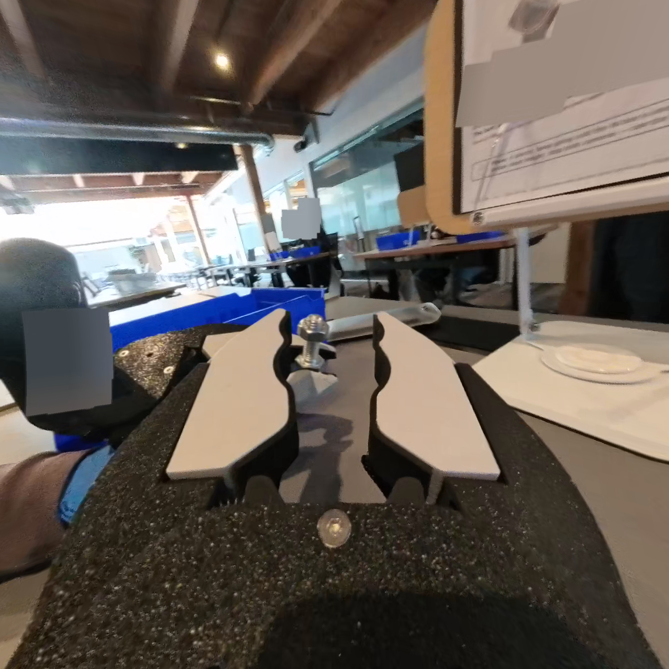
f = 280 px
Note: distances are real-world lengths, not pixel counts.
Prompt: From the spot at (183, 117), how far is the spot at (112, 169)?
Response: 4.2 feet

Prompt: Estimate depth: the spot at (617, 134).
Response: 0.7 feet

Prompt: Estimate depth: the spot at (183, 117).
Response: 13.4 feet

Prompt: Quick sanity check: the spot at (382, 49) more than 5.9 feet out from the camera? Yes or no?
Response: yes

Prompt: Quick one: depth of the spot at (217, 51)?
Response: 12.0 feet

